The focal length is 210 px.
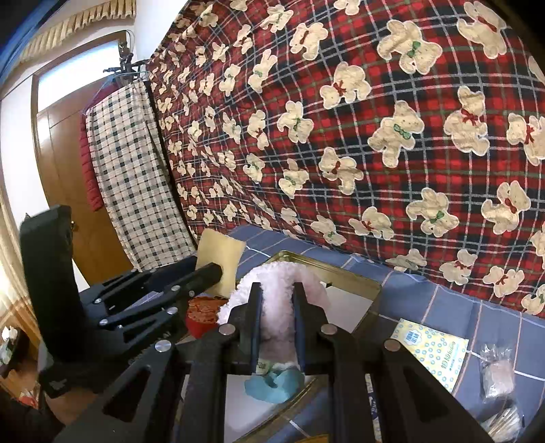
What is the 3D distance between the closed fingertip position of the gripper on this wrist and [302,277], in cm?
1.9

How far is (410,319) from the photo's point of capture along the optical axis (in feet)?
0.74

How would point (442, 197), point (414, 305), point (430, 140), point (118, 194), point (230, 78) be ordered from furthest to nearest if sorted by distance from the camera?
point (118, 194) > point (230, 78) > point (414, 305) > point (442, 197) > point (430, 140)

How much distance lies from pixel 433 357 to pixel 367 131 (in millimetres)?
265

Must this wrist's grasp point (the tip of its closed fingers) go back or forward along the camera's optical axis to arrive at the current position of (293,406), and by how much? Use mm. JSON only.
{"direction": "forward", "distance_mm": 19}

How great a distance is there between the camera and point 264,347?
0.10 meters

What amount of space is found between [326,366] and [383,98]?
0.26 meters

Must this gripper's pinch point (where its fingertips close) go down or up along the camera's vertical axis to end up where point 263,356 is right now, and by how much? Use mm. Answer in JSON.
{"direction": "down", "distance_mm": 29}

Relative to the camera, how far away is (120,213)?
83.2cm

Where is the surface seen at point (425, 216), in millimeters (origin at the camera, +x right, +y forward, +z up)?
(200, 226, 23)

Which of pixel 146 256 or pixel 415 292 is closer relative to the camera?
pixel 415 292

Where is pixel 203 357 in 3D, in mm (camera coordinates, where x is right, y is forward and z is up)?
(-25, 60, -43)

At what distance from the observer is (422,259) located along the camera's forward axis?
263 mm

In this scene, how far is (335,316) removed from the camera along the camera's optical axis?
0.27m

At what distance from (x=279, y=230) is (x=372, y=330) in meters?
0.37

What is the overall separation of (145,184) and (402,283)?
3.421ft

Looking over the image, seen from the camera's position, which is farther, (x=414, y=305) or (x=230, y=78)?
(x=230, y=78)

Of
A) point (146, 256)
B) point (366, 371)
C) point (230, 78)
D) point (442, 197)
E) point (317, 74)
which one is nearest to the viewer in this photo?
point (366, 371)

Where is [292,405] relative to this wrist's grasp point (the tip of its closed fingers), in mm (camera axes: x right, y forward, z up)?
(15, 17, -122)

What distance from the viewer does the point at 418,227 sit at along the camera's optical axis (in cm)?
24.2

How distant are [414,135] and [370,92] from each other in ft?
0.24

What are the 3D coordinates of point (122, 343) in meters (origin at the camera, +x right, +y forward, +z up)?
(-0.084, 0.081, -0.060)

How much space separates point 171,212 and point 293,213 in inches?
28.87

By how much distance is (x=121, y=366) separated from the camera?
2.80 inches

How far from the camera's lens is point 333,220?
0.35 metres

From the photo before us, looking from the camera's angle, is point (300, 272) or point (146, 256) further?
point (146, 256)

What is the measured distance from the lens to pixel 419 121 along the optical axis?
16.6 centimetres
